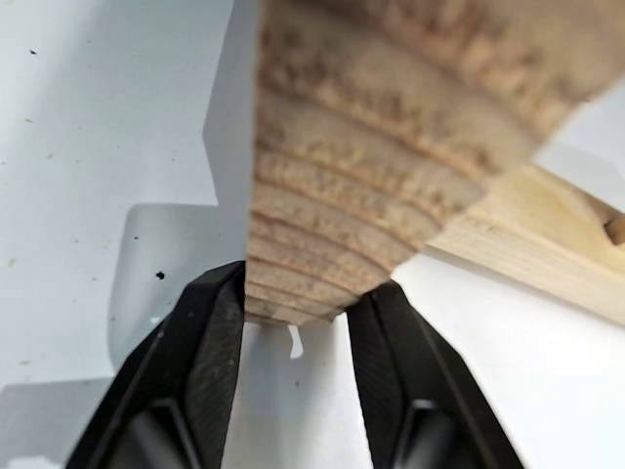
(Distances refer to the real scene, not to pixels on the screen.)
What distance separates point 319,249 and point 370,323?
0.02 metres

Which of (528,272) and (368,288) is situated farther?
(528,272)

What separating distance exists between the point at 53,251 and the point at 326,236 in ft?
0.28

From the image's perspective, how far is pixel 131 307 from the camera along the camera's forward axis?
9.0 centimetres

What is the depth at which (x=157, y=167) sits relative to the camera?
10.7 centimetres

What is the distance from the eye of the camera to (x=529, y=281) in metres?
0.12

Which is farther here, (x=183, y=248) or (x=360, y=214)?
(x=183, y=248)

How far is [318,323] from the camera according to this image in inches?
3.94

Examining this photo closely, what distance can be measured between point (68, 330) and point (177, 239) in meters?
0.04

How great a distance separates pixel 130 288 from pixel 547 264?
14.6 cm

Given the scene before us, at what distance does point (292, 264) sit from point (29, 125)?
10.9 centimetres

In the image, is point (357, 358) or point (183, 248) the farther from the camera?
point (183, 248)

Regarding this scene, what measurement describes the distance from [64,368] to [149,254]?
0.04 metres

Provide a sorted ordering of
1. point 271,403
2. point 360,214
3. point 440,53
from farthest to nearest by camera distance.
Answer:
point 271,403 > point 360,214 > point 440,53

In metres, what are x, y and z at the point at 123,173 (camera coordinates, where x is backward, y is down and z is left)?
(-0.103, -0.027, 0.064)

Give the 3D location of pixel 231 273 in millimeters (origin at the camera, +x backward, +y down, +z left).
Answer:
(-77, 6, 20)

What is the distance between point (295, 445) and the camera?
8.8cm

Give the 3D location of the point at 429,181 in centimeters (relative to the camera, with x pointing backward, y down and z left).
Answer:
(-5.1, -1.2, -2.1)

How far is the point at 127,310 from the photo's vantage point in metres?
0.09

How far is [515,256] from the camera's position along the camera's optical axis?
0.11 metres

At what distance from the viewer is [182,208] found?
10.4 cm

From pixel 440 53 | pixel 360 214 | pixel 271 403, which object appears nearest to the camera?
pixel 440 53

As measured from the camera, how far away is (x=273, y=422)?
0.09 m
